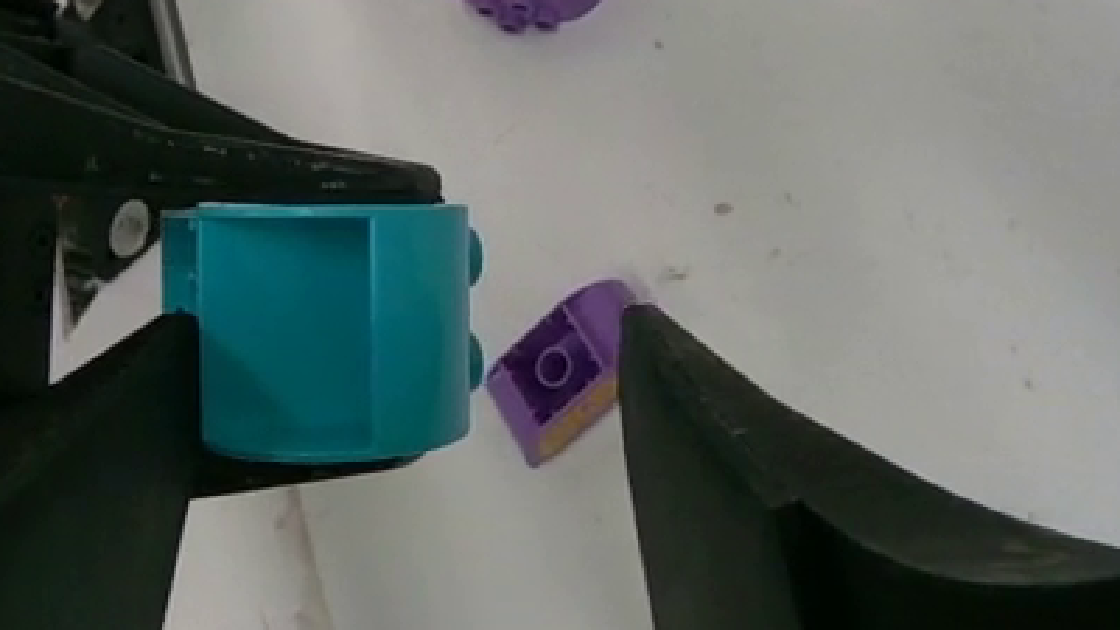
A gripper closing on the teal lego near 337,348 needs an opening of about 3.5 cm.
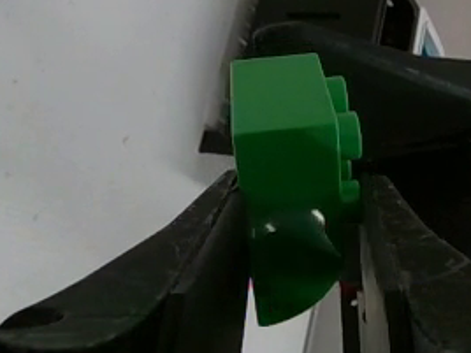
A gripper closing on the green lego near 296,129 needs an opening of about 2.2 cm.
